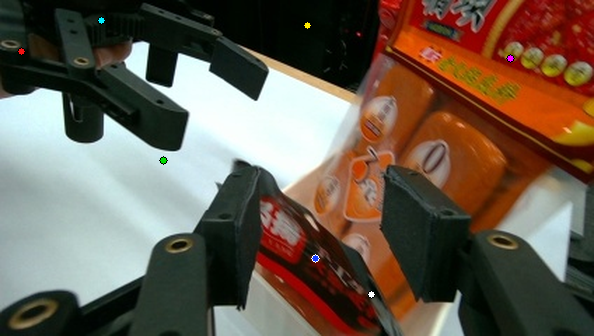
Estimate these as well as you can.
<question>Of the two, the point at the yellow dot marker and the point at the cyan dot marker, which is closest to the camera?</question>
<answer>the point at the cyan dot marker</answer>
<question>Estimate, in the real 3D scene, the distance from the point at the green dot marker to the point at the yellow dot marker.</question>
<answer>1491 millimetres</answer>
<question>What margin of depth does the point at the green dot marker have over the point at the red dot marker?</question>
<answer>247 millimetres</answer>
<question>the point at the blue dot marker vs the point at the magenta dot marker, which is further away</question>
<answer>the point at the magenta dot marker</answer>
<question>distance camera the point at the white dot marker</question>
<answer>122 millimetres</answer>
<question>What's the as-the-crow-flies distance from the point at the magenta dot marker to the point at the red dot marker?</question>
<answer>215 millimetres</answer>
